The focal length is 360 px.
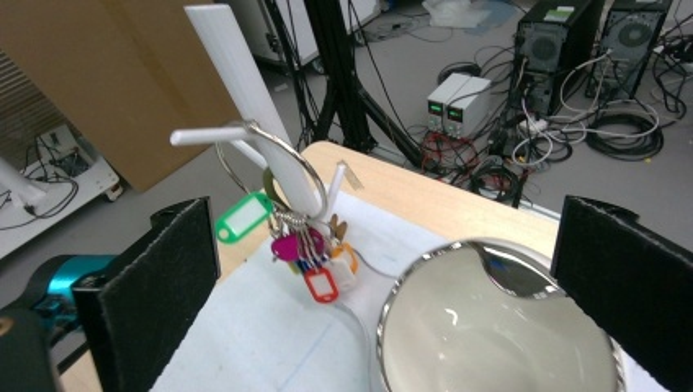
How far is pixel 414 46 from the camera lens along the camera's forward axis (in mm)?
2004

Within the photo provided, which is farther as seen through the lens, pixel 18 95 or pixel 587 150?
pixel 18 95

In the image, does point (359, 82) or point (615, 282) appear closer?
point (615, 282)

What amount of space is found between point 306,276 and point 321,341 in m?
0.07

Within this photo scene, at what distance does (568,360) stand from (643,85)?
63.97 inches

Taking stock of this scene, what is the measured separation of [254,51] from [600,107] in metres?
1.72

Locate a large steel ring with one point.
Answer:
[316, 170]

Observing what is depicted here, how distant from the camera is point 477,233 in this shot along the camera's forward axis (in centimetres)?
37.0

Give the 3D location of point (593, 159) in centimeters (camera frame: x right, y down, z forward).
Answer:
(83.1, -12.1, 118.5)

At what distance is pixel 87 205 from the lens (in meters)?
1.65

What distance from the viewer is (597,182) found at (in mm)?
1123

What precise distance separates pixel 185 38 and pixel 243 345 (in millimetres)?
1488

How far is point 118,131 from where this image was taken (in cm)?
144.2

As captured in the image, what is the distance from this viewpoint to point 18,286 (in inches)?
54.52

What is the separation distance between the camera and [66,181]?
1652 millimetres

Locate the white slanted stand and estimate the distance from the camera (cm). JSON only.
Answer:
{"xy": [247, 98], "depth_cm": 19.4}

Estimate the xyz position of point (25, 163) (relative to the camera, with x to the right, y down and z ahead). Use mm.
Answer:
(-1740, -168, 1909)

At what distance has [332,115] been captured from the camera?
129.4 centimetres

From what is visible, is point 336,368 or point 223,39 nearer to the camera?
point 223,39
